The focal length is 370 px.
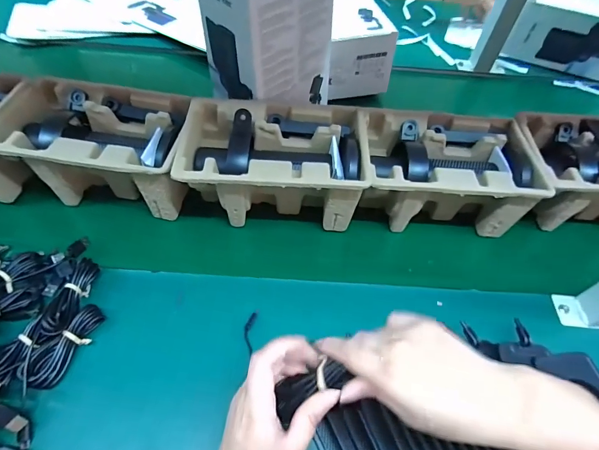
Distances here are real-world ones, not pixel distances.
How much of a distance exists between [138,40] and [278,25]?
18.07 inches

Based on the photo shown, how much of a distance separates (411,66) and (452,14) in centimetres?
24.9

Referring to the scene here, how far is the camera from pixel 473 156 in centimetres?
50.4

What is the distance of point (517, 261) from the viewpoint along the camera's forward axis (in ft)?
1.92

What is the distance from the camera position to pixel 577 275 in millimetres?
570

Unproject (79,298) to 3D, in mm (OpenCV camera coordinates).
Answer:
(-246, 82, 411)

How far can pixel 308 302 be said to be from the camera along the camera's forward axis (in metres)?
0.48

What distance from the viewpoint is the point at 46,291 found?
0.41 m

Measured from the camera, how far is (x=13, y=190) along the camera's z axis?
0.49m

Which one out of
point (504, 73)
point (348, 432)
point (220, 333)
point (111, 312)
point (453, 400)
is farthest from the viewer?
point (504, 73)

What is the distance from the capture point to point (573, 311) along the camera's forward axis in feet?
1.47

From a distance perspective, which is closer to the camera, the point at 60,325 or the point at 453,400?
the point at 453,400

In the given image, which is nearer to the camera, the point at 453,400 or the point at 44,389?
the point at 453,400

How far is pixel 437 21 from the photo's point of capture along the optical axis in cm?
89.9

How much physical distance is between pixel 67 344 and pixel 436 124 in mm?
517

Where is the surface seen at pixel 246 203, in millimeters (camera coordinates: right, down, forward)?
(-66, -26, 456)

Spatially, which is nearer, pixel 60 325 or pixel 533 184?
pixel 60 325

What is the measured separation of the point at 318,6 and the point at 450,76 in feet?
1.42

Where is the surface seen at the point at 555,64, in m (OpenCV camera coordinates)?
(0.548, -0.344, 0.788)

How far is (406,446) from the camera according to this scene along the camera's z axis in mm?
324

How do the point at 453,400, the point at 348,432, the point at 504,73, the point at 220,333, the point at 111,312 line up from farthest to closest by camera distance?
the point at 504,73, the point at 220,333, the point at 111,312, the point at 348,432, the point at 453,400

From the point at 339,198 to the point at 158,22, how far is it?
0.61 metres

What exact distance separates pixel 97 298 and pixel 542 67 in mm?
935
